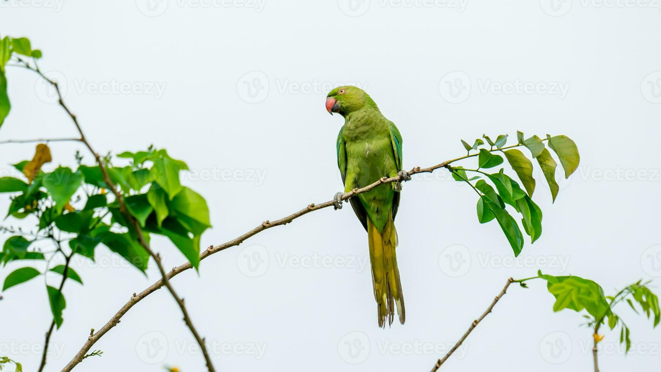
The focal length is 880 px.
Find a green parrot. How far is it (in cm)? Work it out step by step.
Position in the image: (379, 203)
Edge pixels: (355, 88), (391, 323)
Span in pixels = √((391 − 355)² + (323 − 88)²) = 238 px
Real span ≈ 38.0 cm
Depth = focal length × real span ÷ span in pixels = 880 × 38.0 ÷ 238 = 140.5 cm
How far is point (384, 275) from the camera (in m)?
1.320
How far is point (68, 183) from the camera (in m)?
0.700
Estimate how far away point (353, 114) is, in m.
1.449
